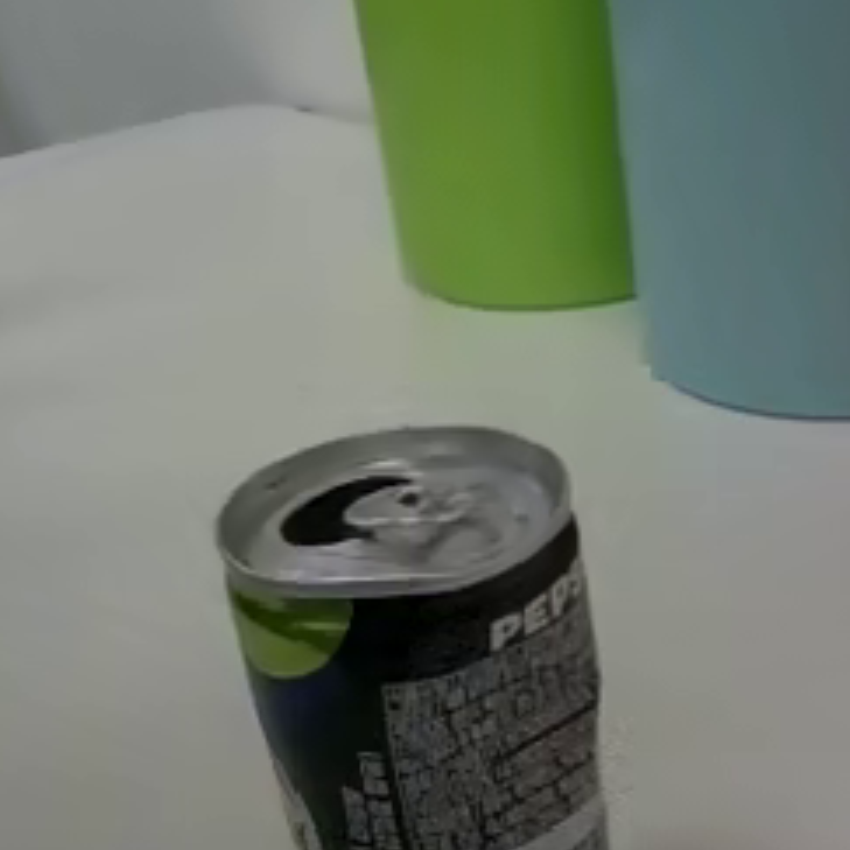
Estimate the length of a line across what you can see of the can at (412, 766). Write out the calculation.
Physical size: about 4.8 cm
Opposite edges: (282, 792), (594, 730)
Size in the image = sqrt((594 - 282)^2 + (792 - 730)^2) = 318 px
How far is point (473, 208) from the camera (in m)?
0.556
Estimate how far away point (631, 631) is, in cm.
35.8
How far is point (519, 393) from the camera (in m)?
0.502
